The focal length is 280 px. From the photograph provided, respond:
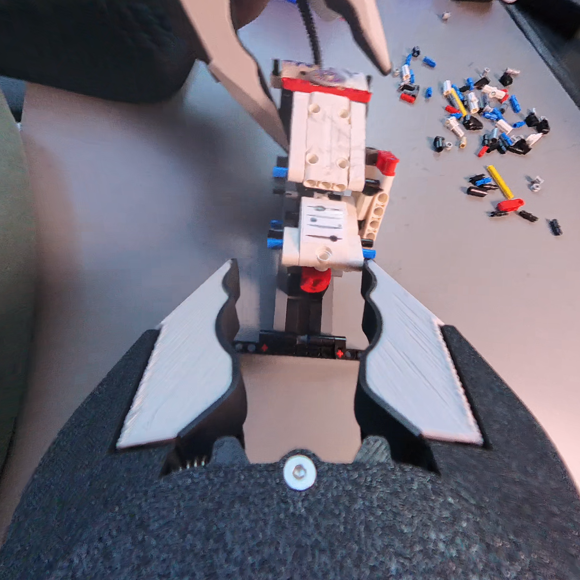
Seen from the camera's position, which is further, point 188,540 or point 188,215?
point 188,215

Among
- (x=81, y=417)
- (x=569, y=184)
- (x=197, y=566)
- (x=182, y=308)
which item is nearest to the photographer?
(x=197, y=566)

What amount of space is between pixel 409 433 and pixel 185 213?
21.4cm

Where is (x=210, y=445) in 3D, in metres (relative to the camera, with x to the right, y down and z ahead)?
(-0.019, 0.037, 0.068)

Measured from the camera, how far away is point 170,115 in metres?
0.26

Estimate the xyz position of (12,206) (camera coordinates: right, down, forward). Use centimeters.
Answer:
(-15.5, -4.7, 16.6)

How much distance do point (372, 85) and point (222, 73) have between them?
210 mm

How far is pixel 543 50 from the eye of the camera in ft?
1.20

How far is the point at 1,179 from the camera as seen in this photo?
0.17 meters

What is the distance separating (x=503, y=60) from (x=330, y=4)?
0.34 metres

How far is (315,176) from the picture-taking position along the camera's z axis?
14.5cm

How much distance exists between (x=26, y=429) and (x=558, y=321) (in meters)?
0.37

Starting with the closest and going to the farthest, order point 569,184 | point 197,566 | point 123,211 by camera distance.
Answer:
point 197,566 < point 123,211 < point 569,184

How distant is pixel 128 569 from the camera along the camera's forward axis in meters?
0.04

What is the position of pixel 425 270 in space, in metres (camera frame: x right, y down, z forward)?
(0.111, -0.017, 0.227)

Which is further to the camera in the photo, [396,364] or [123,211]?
[123,211]

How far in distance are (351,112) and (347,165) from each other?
0.03 metres

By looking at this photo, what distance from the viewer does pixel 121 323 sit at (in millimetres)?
189

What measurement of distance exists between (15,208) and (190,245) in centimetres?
9.4

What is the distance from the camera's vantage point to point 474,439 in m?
0.06

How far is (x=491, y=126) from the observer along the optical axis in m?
0.30

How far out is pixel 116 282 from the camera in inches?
7.81

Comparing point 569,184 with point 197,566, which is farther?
point 569,184
